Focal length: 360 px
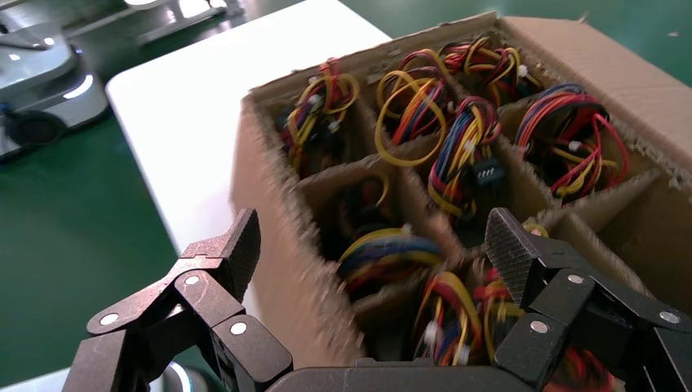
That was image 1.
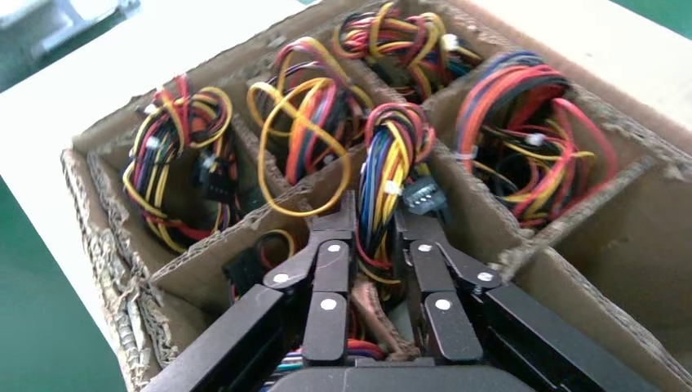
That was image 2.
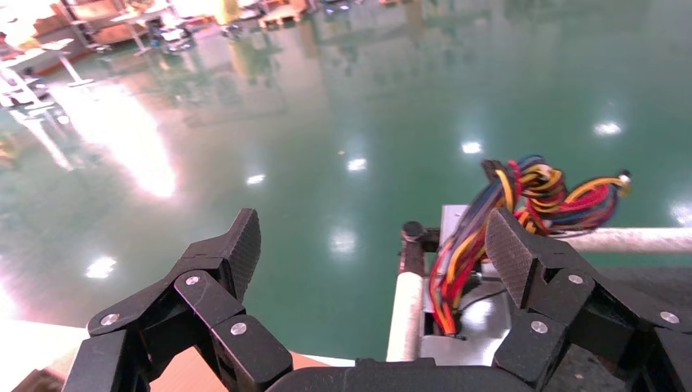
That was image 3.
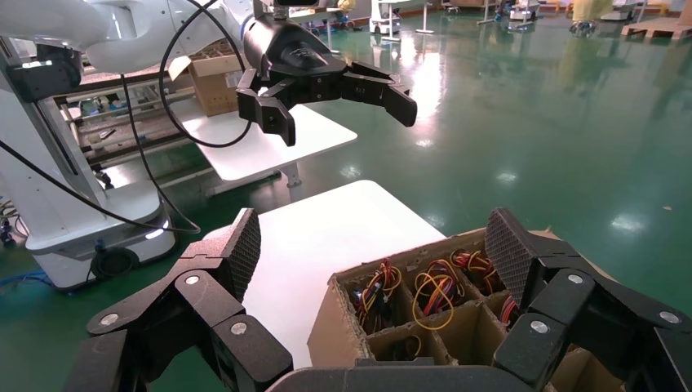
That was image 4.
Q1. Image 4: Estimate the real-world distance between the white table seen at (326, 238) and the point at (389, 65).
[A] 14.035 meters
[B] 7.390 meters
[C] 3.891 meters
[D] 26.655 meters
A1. C

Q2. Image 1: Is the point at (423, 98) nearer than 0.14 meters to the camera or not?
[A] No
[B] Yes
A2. A

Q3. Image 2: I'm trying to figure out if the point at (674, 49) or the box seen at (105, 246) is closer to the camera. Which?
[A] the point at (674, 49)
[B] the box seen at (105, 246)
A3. B

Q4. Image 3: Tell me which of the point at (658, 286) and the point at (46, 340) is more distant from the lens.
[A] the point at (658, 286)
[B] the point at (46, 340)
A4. B

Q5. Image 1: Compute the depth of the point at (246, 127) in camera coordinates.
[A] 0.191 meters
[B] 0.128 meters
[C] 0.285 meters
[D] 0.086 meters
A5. C

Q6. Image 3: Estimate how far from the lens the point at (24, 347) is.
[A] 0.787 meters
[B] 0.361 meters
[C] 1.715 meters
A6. A

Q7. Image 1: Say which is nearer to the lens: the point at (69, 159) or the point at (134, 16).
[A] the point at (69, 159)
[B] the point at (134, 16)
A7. A

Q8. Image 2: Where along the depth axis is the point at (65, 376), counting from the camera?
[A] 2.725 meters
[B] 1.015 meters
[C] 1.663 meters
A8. B

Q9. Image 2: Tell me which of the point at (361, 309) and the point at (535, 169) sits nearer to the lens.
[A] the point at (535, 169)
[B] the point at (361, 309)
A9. B

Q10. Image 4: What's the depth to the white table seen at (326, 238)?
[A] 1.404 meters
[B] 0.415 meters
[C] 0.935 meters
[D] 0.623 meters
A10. C

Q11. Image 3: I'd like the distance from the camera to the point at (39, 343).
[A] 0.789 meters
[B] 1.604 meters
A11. A

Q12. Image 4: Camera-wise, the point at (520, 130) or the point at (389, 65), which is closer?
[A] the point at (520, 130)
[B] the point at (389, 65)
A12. A

